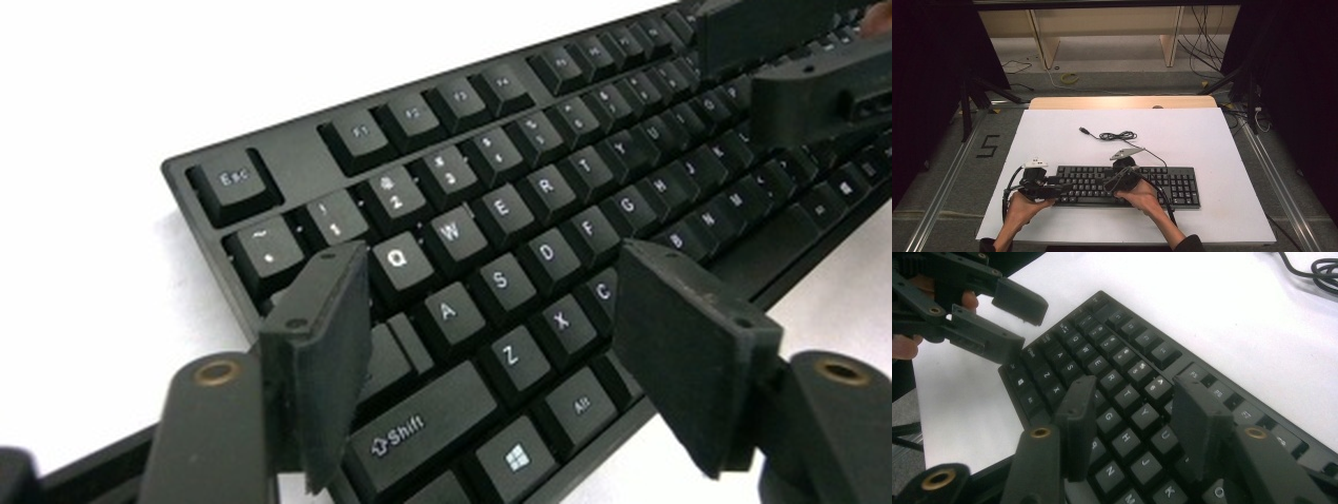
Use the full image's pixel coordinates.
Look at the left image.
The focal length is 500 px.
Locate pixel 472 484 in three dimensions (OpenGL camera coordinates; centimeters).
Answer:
(0.6, -5.6, -12.2)

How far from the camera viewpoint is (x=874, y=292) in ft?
0.701

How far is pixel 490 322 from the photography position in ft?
0.462

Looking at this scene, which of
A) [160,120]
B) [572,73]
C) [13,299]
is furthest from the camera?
[572,73]

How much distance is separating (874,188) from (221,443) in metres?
0.272

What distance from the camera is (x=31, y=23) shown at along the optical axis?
158mm

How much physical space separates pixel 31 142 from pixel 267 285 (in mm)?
85

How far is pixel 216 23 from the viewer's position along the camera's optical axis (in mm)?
178

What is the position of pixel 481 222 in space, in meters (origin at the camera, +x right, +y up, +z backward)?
(0.011, 0.009, -0.152)

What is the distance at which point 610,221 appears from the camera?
0.168 m

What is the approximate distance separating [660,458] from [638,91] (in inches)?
5.20

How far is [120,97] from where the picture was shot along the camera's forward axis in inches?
6.14

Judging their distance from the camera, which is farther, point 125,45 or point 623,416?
point 125,45

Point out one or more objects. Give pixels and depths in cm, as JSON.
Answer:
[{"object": "keyboard", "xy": [507, 184], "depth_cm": 16.1}]

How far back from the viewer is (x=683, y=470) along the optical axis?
15.5 cm

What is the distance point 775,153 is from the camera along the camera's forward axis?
20.8 centimetres

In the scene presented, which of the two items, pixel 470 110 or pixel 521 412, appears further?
pixel 470 110

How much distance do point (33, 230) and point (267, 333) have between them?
0.108 metres
